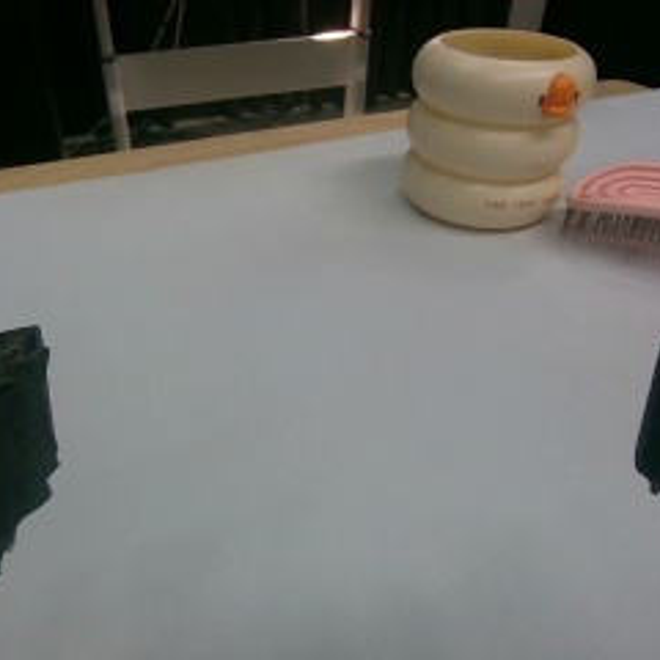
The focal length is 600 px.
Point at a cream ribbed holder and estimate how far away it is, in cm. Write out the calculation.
Pixel: (504, 81)
Endpoints: (407, 118), (576, 137)
Span in the image = √((576 − 407)² + (137 − 118)²) = 170 px
Actual span ≈ 9.8 cm
Depth = focal length × actual span ÷ span in the image = 600 × 9.8 ÷ 170 = 34.6 cm
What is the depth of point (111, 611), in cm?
18.2
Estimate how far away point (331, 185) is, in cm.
42.4
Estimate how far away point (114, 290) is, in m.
0.318
